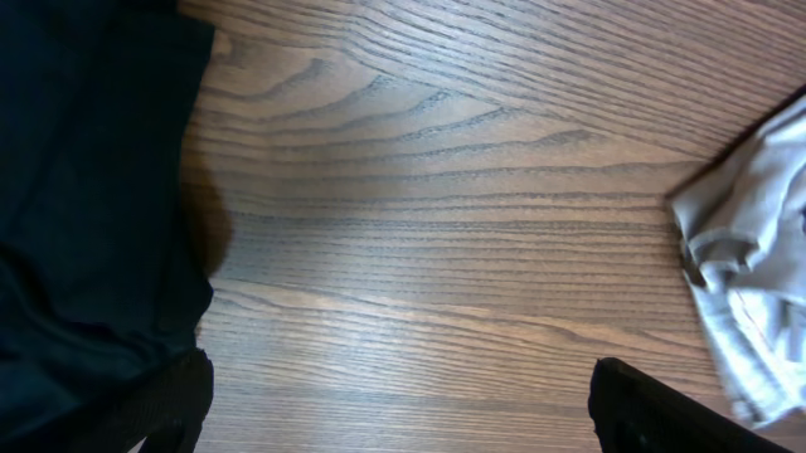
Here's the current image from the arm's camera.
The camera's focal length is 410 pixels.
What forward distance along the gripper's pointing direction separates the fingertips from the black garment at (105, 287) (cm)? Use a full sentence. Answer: The forward distance from the fingertips along the gripper's pointing direction to the black garment at (105, 287) is 7.6 centimeters.
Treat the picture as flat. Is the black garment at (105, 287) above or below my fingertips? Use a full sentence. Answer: In the picture, the black garment at (105, 287) is above the fingertips.
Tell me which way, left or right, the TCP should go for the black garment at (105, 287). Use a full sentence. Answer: The lateral correction needed for the black garment at (105, 287) is to the left.
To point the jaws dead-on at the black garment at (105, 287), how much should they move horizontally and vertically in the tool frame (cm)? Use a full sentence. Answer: The in-plane displacement from the gripper axis to the black garment at (105, 287) amounts to 13.0 centimeters to the left and 2.9 centimeters down.
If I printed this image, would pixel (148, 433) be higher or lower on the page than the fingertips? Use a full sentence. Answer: Pixel (148, 433) is lower in the image.
